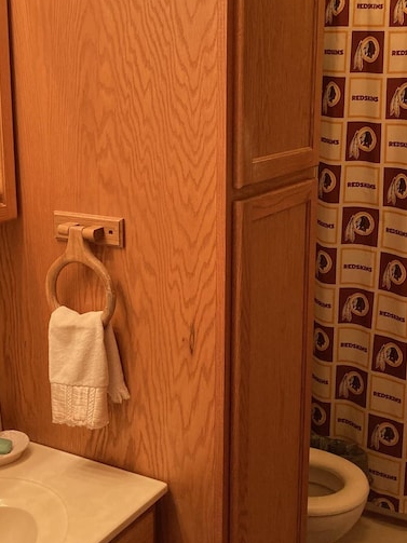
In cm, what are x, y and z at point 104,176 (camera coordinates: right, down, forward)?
(-20, -19, 149)

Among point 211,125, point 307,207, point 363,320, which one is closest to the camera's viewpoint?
point 211,125

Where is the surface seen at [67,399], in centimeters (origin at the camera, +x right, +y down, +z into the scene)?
(-27, 26, 153)

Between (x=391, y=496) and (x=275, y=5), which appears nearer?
(x=275, y=5)

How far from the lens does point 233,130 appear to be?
1356 millimetres

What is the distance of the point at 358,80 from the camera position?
2407mm

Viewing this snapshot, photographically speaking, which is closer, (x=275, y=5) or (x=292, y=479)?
(x=275, y=5)

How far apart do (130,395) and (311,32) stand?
2.87 feet

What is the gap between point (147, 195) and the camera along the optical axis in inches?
56.9

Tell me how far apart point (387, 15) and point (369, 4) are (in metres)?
0.07

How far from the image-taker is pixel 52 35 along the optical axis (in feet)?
4.84

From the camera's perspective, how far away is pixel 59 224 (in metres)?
1.55

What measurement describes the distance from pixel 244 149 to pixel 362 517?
1866 mm

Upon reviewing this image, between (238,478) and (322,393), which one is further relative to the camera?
(322,393)

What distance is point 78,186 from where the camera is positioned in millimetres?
1527

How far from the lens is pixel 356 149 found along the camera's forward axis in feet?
8.09

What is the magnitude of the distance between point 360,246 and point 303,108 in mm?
988

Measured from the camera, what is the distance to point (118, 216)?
1.49 meters

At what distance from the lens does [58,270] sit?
154 centimetres

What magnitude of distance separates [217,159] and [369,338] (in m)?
1.42

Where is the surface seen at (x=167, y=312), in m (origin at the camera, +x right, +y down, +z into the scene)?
(-0.07, 0.08, 1.48)

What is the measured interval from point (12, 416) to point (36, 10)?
902 millimetres

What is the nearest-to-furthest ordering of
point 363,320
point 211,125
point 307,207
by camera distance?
1. point 211,125
2. point 307,207
3. point 363,320
